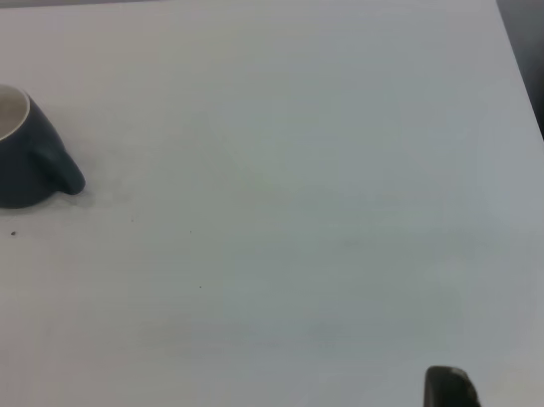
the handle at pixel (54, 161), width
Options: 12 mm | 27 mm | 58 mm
27 mm

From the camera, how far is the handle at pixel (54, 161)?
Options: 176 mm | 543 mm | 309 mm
543 mm

